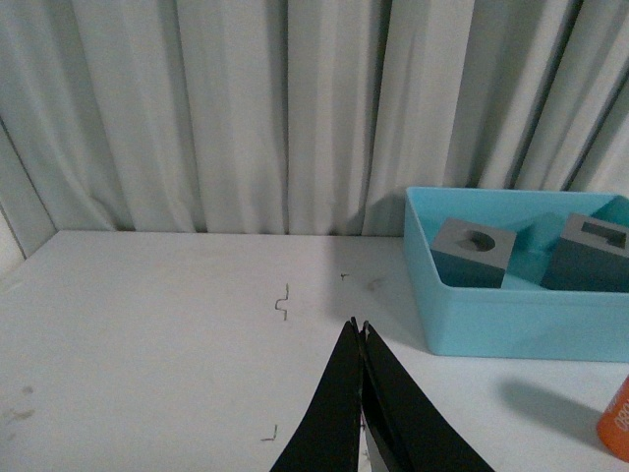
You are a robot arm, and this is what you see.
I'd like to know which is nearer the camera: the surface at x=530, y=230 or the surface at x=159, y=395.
Comparing the surface at x=530, y=230 with the surface at x=159, y=395, the nearer to the camera is the surface at x=159, y=395.

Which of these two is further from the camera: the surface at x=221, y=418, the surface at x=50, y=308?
Given the surface at x=221, y=418 and the surface at x=50, y=308, the farther one from the lens is the surface at x=50, y=308.

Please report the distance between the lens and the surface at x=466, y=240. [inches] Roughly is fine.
By my estimate, the surface at x=466, y=240 is 20 inches from the camera.

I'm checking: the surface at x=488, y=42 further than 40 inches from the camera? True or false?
False.

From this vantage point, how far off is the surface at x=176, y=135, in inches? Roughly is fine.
Measured from the camera, the surface at x=176, y=135 is 22 inches away.

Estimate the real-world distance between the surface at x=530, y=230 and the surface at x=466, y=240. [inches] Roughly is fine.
The actual distance between the surface at x=530, y=230 and the surface at x=466, y=240 is close to 6 inches.

